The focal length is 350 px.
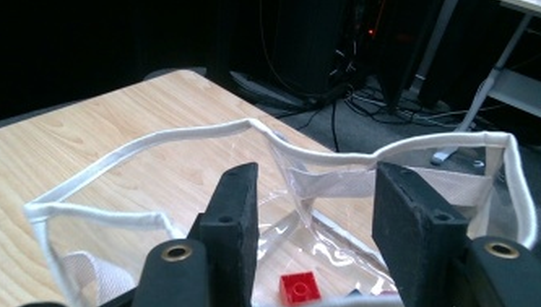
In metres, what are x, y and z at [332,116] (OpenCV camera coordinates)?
(0.315, -0.188, 1.785)

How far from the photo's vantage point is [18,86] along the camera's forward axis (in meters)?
1.198

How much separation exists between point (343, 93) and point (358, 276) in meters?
1.661

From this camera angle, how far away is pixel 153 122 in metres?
0.522

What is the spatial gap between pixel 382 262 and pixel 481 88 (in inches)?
63.36

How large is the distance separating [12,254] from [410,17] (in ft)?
5.529

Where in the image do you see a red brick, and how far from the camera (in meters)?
(299, 288), 0.318 meters

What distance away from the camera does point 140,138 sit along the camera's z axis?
0.283 metres

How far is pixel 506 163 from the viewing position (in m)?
0.210

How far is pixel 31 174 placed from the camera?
0.415 meters

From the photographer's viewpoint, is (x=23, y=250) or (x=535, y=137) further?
(x=535, y=137)

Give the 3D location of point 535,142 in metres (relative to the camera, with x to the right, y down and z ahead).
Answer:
(1.406, -0.061, 1.799)

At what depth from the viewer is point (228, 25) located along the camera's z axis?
5.123ft

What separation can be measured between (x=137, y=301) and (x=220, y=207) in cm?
2.8

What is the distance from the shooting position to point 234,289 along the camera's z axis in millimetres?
74

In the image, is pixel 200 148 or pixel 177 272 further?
pixel 200 148

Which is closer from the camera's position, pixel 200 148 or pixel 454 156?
pixel 454 156

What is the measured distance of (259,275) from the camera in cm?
34.5
